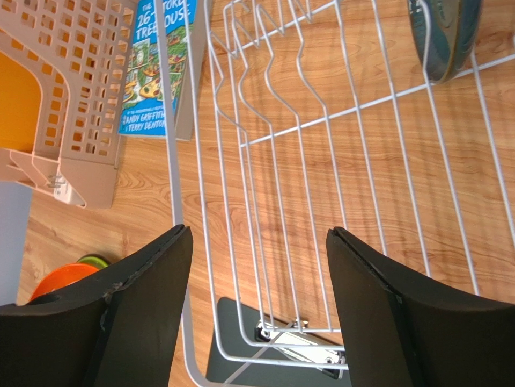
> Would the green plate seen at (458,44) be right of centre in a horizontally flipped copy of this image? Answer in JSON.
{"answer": "no"}
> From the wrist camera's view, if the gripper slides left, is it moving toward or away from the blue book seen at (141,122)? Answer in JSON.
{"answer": "toward"}
